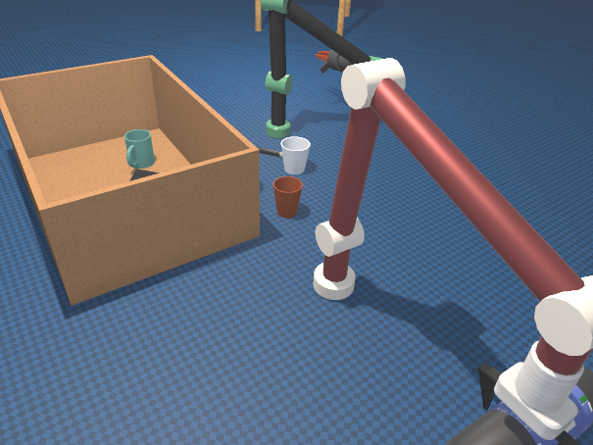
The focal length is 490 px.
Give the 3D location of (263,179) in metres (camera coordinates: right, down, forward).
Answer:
(-0.087, -0.111, 1.276)

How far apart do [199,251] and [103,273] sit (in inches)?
7.56

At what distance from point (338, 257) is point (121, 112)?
32.66 inches

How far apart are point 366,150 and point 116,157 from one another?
836 mm

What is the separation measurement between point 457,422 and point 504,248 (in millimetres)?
356

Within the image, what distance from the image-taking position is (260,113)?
1584 mm

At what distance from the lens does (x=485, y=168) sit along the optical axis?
1368 millimetres

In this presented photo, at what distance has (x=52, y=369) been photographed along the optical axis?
31.91 inches

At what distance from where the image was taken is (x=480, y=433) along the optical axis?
2.068 ft

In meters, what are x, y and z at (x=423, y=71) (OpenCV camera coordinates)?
(0.508, -0.604, 1.942)

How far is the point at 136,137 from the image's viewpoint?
51.13 inches

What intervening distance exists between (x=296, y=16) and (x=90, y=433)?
1.022m

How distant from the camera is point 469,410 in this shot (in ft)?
2.568

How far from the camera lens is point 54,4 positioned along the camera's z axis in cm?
247.6

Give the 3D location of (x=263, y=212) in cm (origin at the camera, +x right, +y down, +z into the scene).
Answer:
(-7.9, -2.5, 116.7)

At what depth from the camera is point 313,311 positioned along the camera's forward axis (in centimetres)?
93.0

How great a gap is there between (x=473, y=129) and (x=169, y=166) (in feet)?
3.103

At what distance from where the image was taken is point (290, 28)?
231.0 centimetres
